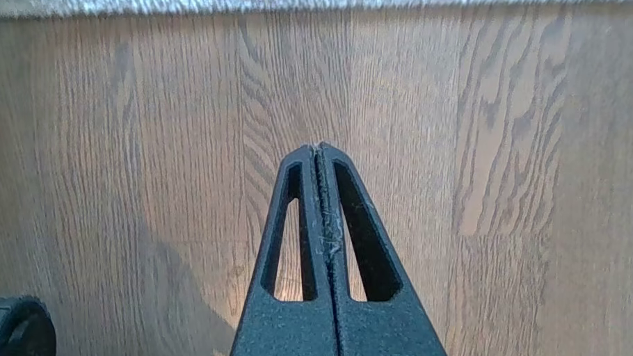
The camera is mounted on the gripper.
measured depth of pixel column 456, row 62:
52.5cm
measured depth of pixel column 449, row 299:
57.5cm
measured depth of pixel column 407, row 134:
53.5cm
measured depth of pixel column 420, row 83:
52.6cm
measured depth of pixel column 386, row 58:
51.8cm
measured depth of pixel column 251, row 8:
49.2cm
